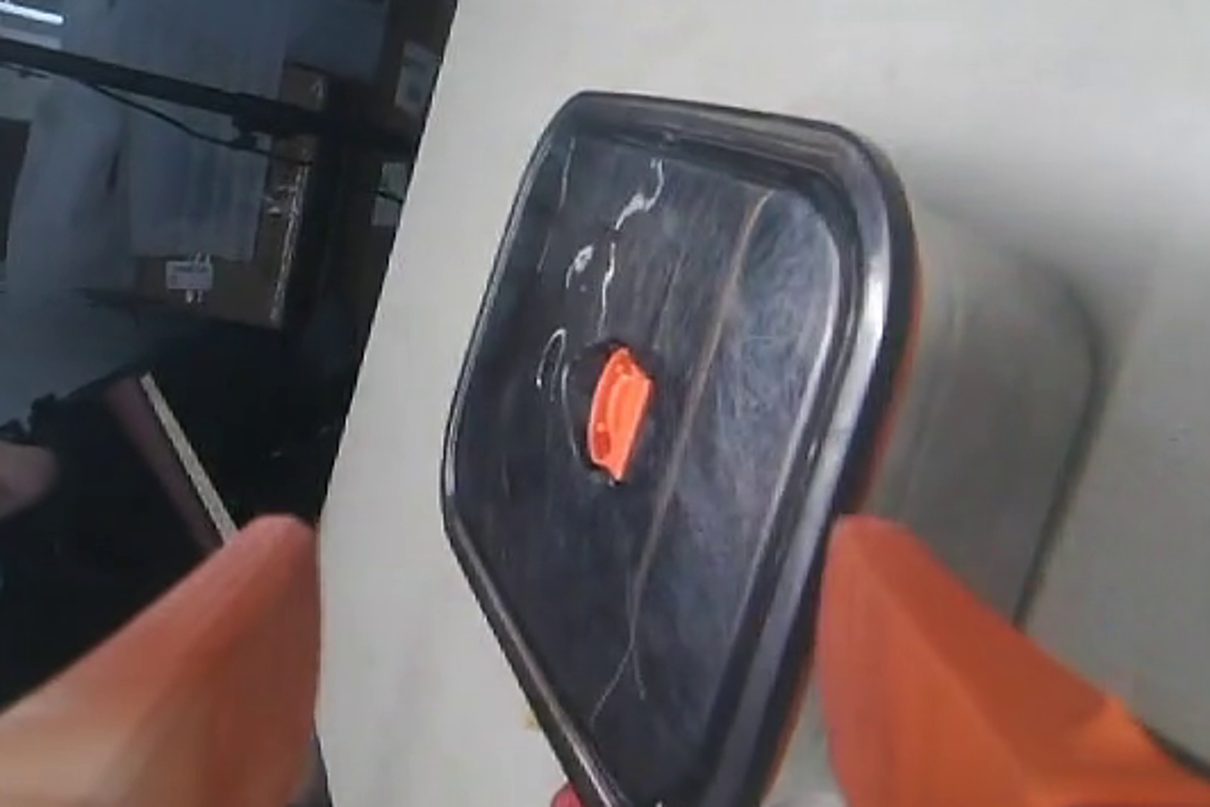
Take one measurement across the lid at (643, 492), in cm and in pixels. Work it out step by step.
Physical size ≈ 15.1 cm
Opposite edges: (561, 765), (759, 115)
Size in pixels = √((759 - 561)² + (765 - 115)²) = 679 px
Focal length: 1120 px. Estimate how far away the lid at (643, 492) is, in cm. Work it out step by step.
Depth = focal length × physical size / size in pixels = 1120 × 15.1 / 679 = 24.9 cm
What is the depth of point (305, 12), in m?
1.993
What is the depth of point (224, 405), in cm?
98.6
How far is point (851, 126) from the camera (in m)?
0.336
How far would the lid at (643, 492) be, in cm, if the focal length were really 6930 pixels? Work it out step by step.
Depth = focal length × physical size / size in pixels = 6930 × 15.1 / 679 = 154.1 cm
